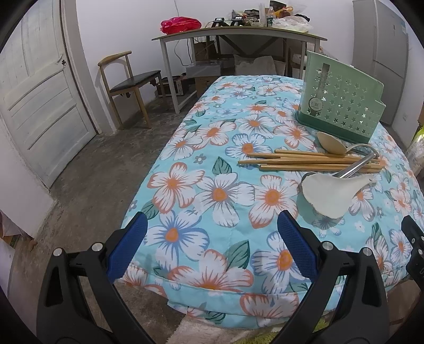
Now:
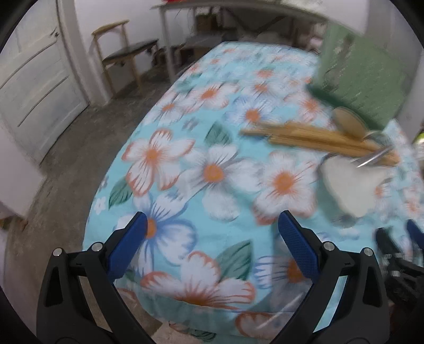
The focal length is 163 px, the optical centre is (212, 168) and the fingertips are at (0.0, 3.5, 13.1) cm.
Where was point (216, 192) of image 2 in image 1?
[221, 208]
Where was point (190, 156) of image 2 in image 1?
[202, 183]
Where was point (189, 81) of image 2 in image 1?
[195, 120]
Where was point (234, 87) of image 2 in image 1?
[233, 125]
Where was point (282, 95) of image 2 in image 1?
[272, 127]
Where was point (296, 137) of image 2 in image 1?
[282, 163]
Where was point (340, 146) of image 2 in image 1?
[319, 166]
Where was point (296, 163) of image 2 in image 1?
[281, 183]
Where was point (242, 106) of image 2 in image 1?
[239, 141]
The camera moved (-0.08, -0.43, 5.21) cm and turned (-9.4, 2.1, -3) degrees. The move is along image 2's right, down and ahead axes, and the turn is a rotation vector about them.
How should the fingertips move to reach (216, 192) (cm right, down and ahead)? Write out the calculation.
In image 1: (221, 208)
Lens distortion: small
With the camera's turn undone = (221, 208) rotated by (9.4, -2.1, 3) degrees = (213, 181)
Shift in y = 181 - 192 = -11 px
Pixels from centre = 181 - 168 = 13 px
Depth = (focal length * move down - pixels from centre * move ahead) / shift = (163 * (-0.43) - 13 * 5.21) / (-11) = (-70.09 - 67.73) / (-11) = -137.82 / (-11) = 12.5 cm
Right of the camera = (x - centre x) * depth / focal length = (216 - 212) * 12.5 / 163 = 0.3 cm
Down from the camera = (y - centre y) * depth / focal length = (192 - 168) * 12.5 / 163 = 1.8 cm
Offset = (right, down, depth) - fingertips = (0.3, 1.8, 12.5) - (0.0, 3.5, 13.1) = (0.3, -1.7, -0.6) cm
If I closed now, would that point be between the fingertips? maybe
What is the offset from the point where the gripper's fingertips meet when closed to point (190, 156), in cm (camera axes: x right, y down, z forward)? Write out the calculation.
In image 1: (202, 183)
Lens distortion: small
With the camera's turn undone = (202, 183) rotated by (9.4, -2.1, 3) degrees = (196, 156)
Shift in x = 196 - 190 = 6 px, too small to triangulate
Depth by eye ≈ 14.3 cm
Right of the camera = (x - centre x) * depth / focal length = (190 - 212) * 14.3 / 163 = -1.9 cm
Down from the camera = (y - centre y) * depth / focal length = (156 - 168) * 14.3 / 163 = -1.1 cm
Offset = (right, down, depth) - fingertips = (-1.9, -1.1, 14.3) - (0.0, 3.5, 13.1) = (-1.9, -4.6, 1.2) cm
If I closed now, would that point be between the fingertips? no
